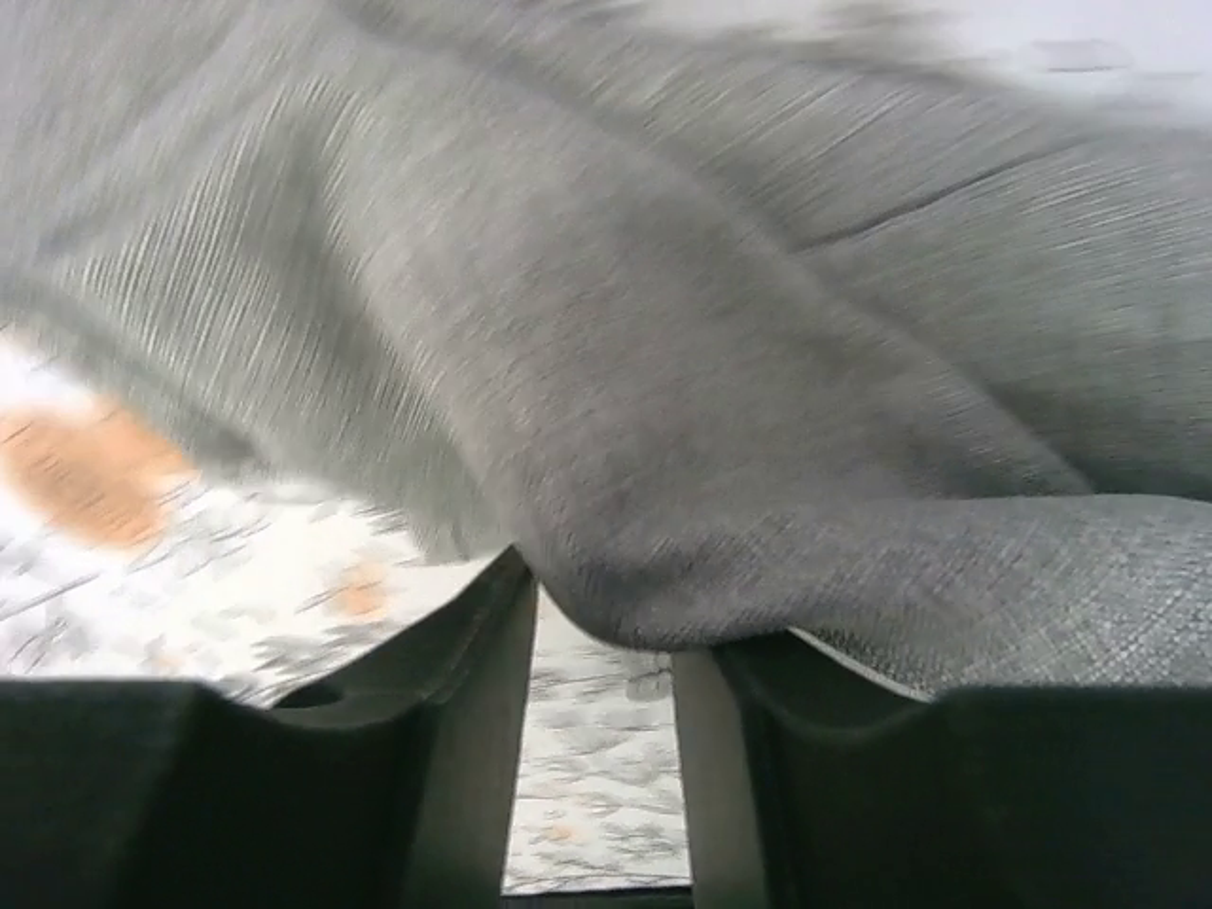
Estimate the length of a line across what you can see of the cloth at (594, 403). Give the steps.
Actual size ≈ 9.5 cm
Opposite edges: (562, 608), (654, 36)
Apparent size = √((654 - 562)² + (608 - 36)²) = 579 px
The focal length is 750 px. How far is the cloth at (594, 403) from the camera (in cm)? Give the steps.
Depth = focal length × actual size / apparent size = 750 × 9.5 / 579 = 12.3 cm
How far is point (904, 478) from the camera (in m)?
0.14
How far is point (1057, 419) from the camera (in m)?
0.14
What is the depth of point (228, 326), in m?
0.16
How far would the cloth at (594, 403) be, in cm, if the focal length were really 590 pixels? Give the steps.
Depth = focal length × actual size / apparent size = 590 × 9.5 / 579 = 9.7 cm
